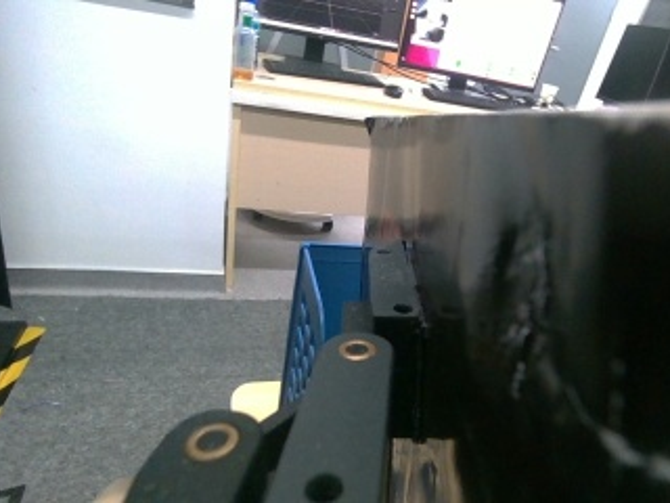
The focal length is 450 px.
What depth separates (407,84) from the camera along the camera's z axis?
1.740 meters

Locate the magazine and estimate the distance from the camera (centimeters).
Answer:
(606,294), 4.3 centimeters

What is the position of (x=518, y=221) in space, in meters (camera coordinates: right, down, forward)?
(0.025, -0.004, 0.059)

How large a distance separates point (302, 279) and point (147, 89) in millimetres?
1216

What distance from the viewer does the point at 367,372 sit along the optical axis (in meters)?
0.067

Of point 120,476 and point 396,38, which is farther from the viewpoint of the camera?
point 396,38

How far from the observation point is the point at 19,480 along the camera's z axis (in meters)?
1.005

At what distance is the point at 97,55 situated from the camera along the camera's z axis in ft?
4.044

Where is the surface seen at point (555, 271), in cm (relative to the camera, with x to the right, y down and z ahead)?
(2.6, 0.2, 5.1)

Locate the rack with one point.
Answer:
(327, 304)

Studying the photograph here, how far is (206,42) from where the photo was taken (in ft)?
4.134

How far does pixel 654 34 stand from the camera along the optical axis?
1.809 m

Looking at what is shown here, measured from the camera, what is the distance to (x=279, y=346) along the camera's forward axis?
147.5cm

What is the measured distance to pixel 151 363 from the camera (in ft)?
4.345

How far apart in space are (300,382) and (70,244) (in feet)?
4.793

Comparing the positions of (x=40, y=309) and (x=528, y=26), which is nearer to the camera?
(x=40, y=309)

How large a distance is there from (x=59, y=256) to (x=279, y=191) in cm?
72.7

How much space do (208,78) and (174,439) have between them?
4.561 feet

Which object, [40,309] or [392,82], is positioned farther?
[392,82]
